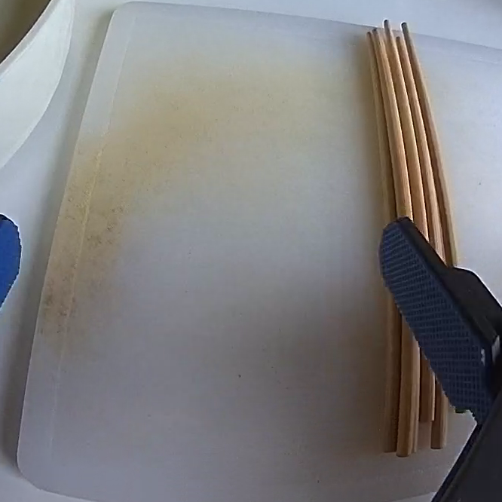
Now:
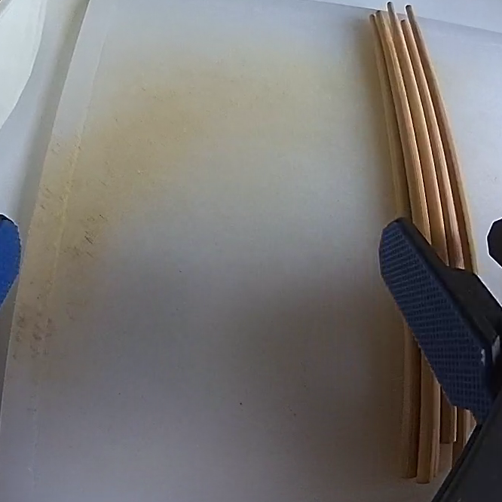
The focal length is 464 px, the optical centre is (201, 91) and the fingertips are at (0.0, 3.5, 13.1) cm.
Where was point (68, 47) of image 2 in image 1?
[92, 59]
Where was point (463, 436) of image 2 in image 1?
[443, 419]
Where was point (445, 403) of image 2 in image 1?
[427, 386]
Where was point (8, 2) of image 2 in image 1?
[43, 23]
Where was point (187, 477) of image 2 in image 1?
[191, 445]
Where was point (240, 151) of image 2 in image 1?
[245, 153]
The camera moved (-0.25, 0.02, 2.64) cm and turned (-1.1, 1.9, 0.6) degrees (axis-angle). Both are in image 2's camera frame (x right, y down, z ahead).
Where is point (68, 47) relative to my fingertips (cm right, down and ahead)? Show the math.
In image 1: (92, 59)
Lens distortion: small
With the camera's turn undone = (92, 59) rotated by (1.1, -1.9, -0.6) degrees = (75, 51)
Shift in x = 75 - 68 = 7 px, too small to triangulate
Depth: about 23.8 cm
Right of the camera: about -7.1 cm
Down from the camera: about -2.3 cm
From the fingertips = (right, down, depth) - fingertips = (-7.1, -2.3, 23.8) - (0.0, 3.5, 13.1) = (-7.1, -5.8, 10.7) cm
Is that point where the fingertips would close? no
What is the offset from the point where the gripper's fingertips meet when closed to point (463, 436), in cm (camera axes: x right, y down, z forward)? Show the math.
In image 1: (443, 419)
Lens distortion: too large to triangulate
Depth: about 11.9 cm
Right of the camera: about 10.0 cm
Down from the camera: about 13.2 cm
From the fingertips = (right, down, depth) - fingertips = (10.0, 13.2, 11.9) - (0.0, 3.5, 13.1) = (10.0, 9.7, -1.2) cm
Is that point where the fingertips would close? no
